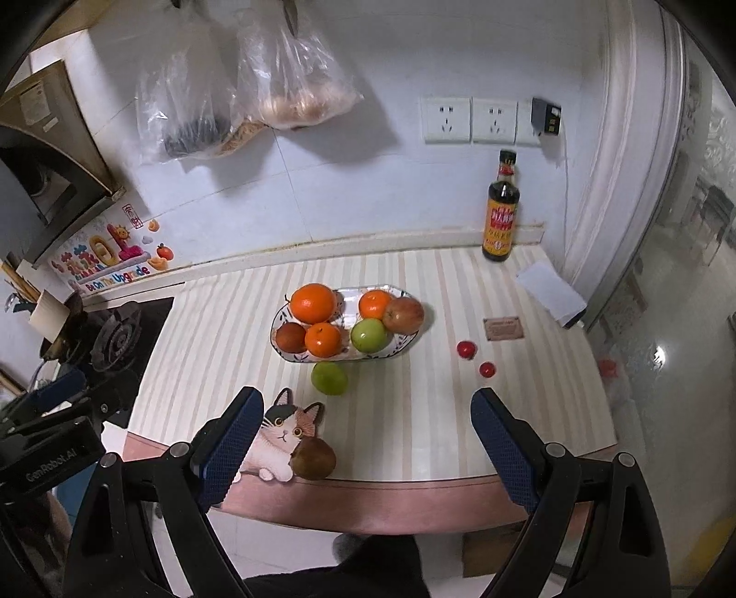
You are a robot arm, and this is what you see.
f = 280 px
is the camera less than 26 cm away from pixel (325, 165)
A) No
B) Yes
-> A) No
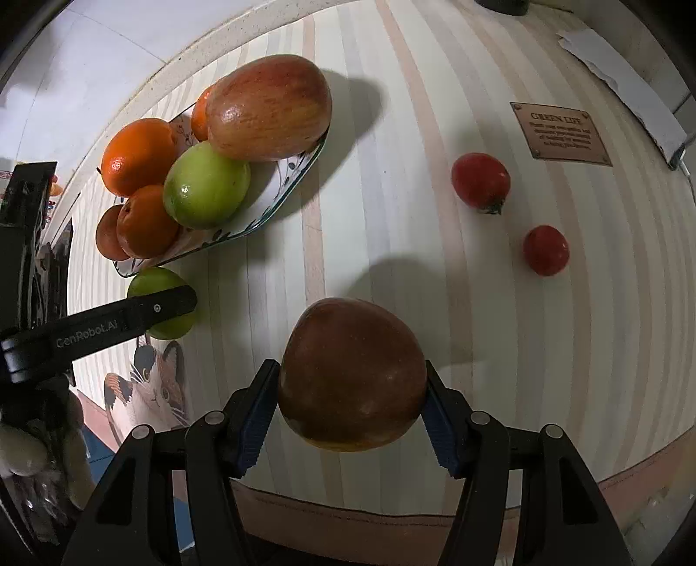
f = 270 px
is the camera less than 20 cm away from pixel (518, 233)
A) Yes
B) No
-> A) Yes
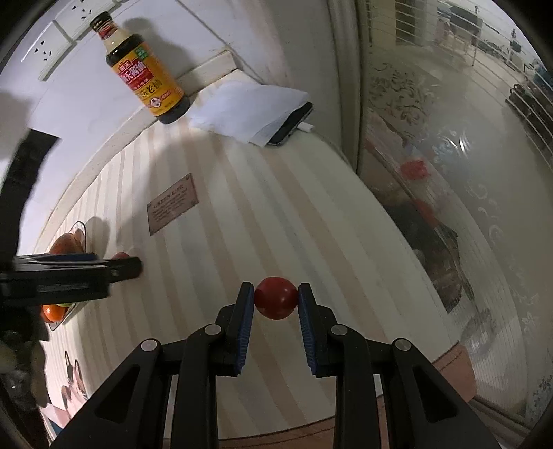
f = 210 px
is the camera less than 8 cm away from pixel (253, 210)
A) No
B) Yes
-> A) No
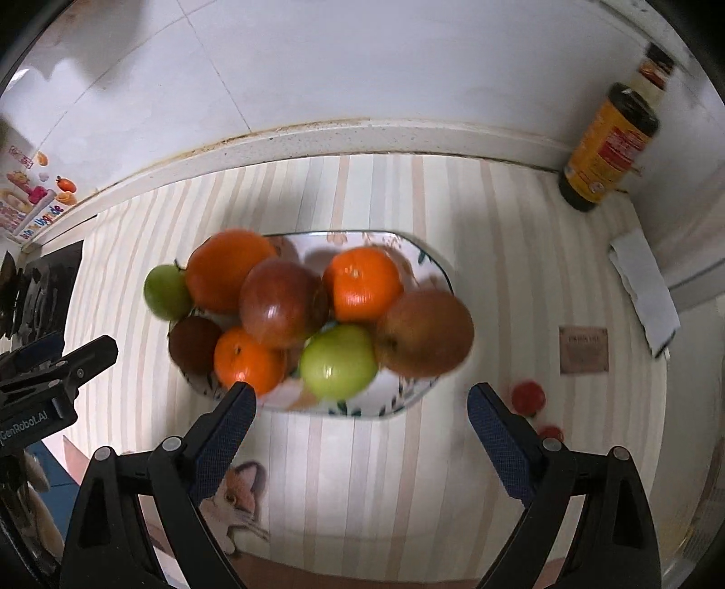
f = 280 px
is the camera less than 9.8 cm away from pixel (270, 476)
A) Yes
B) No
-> B) No
